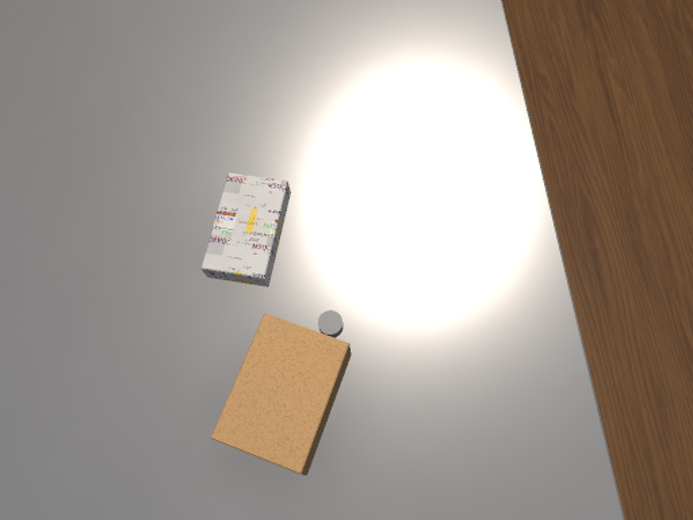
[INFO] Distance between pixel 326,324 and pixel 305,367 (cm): 4.6
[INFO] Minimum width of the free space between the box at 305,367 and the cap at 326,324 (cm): 0.6
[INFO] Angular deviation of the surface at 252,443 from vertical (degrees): 90
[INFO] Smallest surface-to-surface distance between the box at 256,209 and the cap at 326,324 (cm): 4.7
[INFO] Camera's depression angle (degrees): 69
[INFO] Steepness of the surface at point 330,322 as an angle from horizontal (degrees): 0
